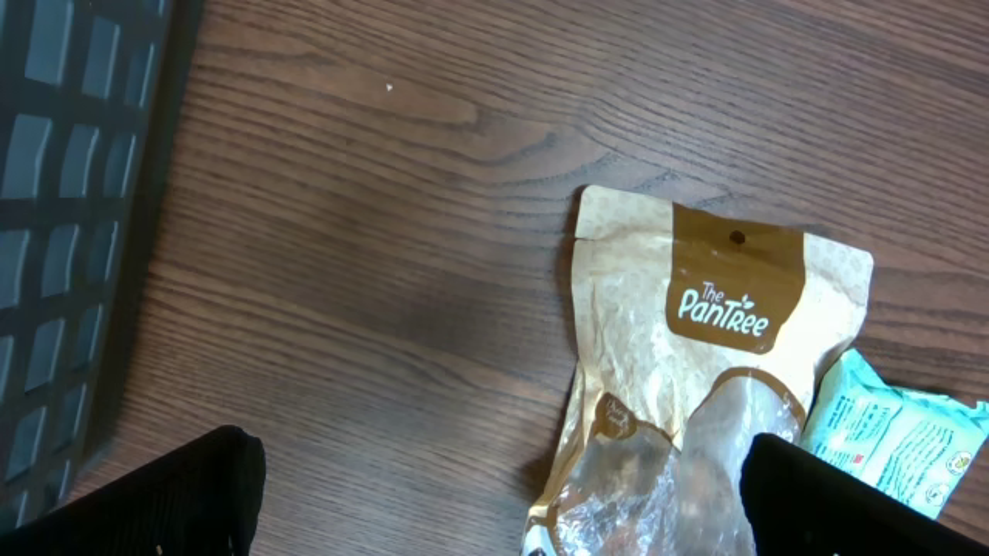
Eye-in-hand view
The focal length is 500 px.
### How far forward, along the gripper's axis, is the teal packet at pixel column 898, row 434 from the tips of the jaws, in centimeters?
It's 11.2 cm.

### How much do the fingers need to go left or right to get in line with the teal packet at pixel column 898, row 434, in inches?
About 7.6 in right.

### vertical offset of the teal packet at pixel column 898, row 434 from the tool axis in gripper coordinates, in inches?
Move the gripper 4.0 in down.

